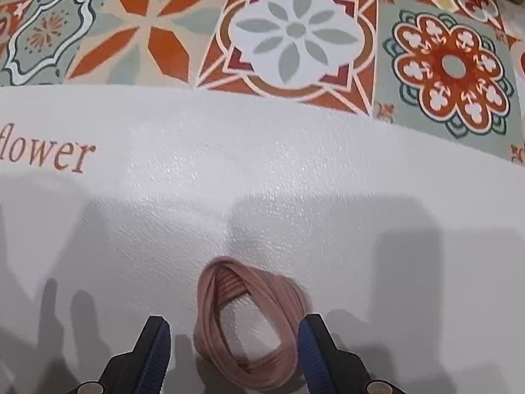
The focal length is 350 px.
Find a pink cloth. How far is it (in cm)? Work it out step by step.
Position in the image: (226, 280)
Endpoints: (237, 385), (257, 268)
Size in the image = √((257 - 237)² + (385 - 268)²) = 119 px
True size ≈ 4.9 cm
Distance = focal length · true size / size in the image = 350 · 4.9 / 119 = 14.4 cm
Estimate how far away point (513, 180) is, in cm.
13.0
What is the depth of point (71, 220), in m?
0.163
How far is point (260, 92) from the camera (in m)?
0.158
